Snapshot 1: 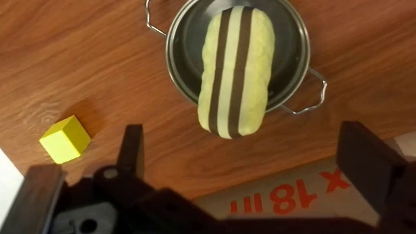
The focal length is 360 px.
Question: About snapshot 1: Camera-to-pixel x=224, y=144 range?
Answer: 32.9 cm

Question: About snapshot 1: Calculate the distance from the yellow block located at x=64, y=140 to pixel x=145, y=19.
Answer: 13.3 cm

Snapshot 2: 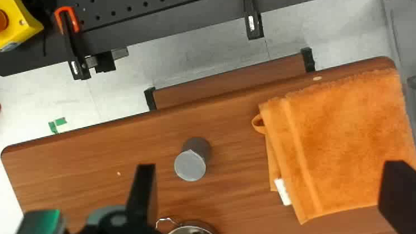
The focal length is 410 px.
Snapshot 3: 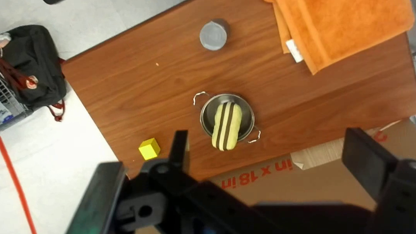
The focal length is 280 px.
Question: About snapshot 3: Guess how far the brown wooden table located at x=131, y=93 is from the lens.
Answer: 56.9 cm

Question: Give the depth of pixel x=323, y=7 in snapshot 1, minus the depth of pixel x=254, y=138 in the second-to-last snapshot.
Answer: -32.1 cm

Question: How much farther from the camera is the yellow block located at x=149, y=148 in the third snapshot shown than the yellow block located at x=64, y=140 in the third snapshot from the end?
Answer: 26.4 cm

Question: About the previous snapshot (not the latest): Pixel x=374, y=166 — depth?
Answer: 54.8 cm

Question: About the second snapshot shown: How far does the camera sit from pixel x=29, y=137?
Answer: 145.9 cm

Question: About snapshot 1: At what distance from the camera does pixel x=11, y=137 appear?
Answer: 36.0 cm

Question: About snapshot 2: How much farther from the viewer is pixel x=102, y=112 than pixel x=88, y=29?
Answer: 78.9 cm

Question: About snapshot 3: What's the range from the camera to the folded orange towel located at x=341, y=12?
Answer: 42.8 cm

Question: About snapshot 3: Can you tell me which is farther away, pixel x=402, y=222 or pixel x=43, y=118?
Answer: Pixel x=43, y=118

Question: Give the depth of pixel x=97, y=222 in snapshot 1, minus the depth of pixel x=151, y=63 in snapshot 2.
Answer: -121.7 cm

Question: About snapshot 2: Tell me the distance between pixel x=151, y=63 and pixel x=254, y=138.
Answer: 81.2 cm

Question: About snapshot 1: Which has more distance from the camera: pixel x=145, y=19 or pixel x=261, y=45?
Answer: Pixel x=145, y=19

